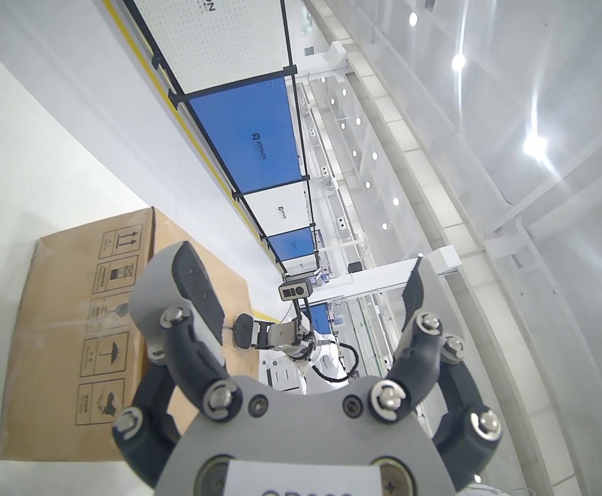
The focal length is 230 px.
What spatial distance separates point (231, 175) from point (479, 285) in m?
5.341

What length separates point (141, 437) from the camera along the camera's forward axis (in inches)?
2.38

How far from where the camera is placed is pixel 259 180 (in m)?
3.121

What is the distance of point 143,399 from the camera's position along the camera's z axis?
0.071m

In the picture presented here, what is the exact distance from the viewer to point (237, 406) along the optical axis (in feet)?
0.188

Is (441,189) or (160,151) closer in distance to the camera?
(160,151)

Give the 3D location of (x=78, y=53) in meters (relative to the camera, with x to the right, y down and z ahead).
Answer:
(-1.166, -0.997, 1.009)

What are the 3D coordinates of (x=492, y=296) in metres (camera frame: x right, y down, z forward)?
(3.959, 1.027, 4.616)

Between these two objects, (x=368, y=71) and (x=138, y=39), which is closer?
(x=138, y=39)

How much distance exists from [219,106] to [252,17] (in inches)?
31.48

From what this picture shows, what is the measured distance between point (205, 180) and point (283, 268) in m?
3.595

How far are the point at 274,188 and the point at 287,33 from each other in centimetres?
182.5

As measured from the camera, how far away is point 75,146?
0.333 metres

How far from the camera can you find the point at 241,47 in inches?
69.91

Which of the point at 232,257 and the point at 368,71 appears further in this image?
the point at 368,71

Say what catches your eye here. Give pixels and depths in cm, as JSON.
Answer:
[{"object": "box", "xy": [60, 328], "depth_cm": 20.1}]

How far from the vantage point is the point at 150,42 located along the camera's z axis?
1.604 meters

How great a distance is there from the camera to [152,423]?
0.066 metres
